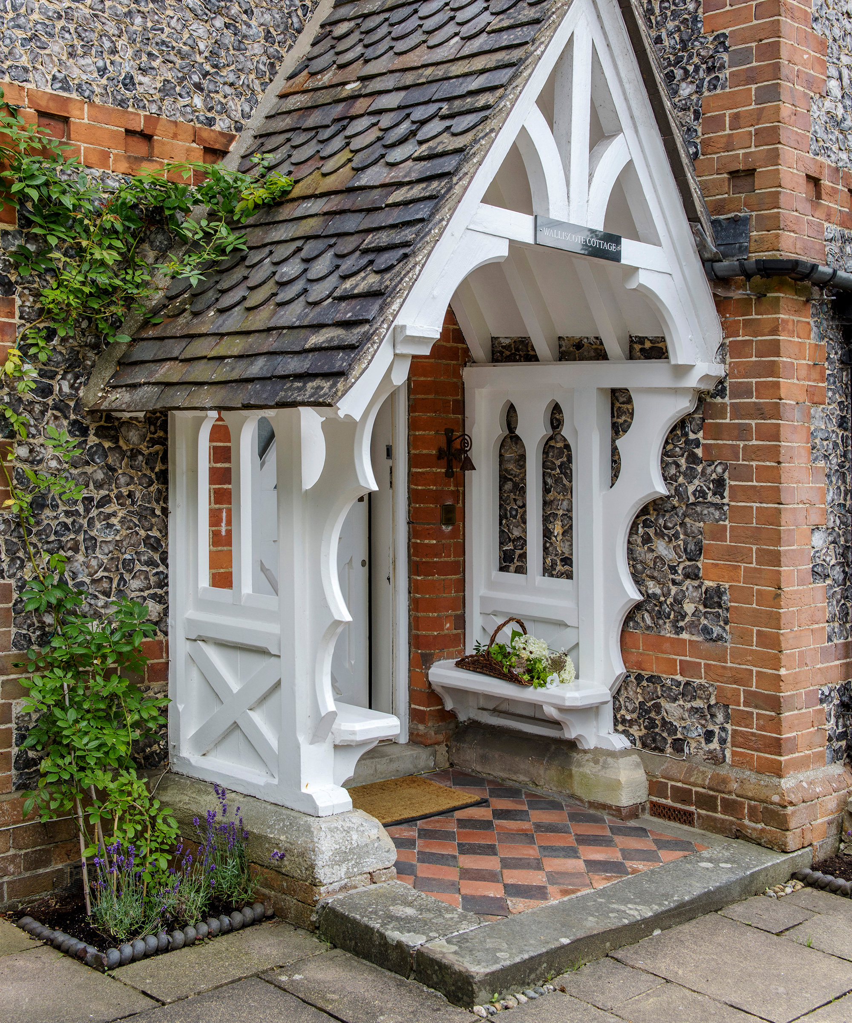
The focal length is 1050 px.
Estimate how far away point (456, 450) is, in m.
6.37
